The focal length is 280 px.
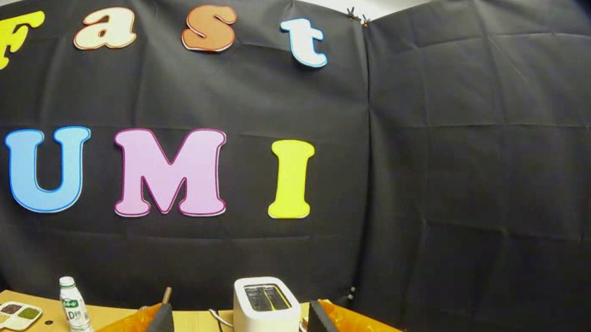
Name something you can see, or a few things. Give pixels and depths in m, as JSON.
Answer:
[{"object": "white toaster", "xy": [266, 317], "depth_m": 0.467}]

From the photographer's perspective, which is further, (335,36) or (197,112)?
(335,36)

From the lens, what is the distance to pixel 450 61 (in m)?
0.948

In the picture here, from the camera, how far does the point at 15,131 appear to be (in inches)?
21.35

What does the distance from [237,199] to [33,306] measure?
0.825m

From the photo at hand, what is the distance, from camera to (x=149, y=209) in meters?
0.782

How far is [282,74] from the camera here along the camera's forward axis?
1.042 meters

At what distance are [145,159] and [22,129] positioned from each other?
0.483 m

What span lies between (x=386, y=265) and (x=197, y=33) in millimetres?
1297

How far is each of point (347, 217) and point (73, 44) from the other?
52.78 inches

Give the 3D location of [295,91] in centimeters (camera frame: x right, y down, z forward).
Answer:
(1.1, -33.5, 106.4)

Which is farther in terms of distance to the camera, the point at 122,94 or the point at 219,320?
the point at 122,94

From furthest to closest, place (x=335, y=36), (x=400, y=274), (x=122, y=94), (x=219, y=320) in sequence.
(x=335, y=36)
(x=400, y=274)
(x=122, y=94)
(x=219, y=320)

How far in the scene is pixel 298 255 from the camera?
3.326ft

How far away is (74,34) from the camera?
25.72 inches

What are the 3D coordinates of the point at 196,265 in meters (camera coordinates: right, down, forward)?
(-0.330, 0.389, 0.838)

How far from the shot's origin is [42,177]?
0.603m

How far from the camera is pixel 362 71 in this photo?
1.269m
